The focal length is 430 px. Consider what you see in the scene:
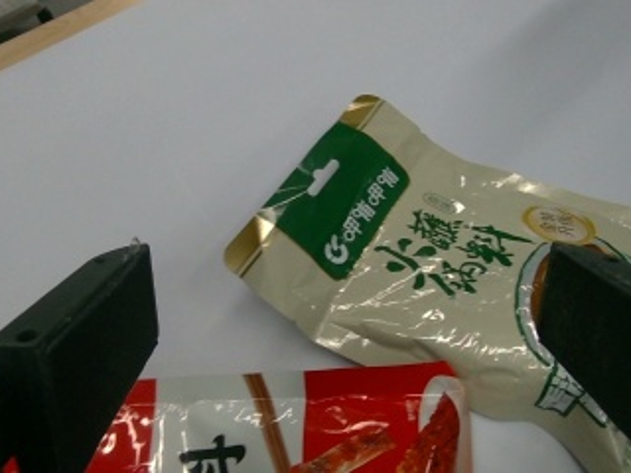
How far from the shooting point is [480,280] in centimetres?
17.8

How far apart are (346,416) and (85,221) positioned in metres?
0.174

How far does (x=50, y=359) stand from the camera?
0.059 m

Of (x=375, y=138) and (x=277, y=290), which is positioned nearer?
(x=277, y=290)

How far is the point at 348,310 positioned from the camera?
0.181m

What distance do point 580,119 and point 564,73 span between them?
1.58 inches

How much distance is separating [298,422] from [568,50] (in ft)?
0.911

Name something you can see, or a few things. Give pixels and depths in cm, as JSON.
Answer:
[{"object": "green-and-cream sauce packet", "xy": [432, 286], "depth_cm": 18.2}, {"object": "red snack packet", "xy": [296, 422], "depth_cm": 14.8}]

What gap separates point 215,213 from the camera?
0.735 ft

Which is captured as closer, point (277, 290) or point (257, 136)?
point (277, 290)

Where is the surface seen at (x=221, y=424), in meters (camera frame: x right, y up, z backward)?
(-0.034, -0.068, -0.153)

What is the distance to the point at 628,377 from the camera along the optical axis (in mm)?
73

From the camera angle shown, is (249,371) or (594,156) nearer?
(249,371)

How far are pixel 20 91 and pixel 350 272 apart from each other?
28.1cm

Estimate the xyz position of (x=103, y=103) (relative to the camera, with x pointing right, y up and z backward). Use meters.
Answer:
(-0.144, 0.091, -0.285)

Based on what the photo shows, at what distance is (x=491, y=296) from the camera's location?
0.558 ft

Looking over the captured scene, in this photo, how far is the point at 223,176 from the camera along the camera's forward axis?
23.9 cm

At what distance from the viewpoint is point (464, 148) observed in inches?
9.26
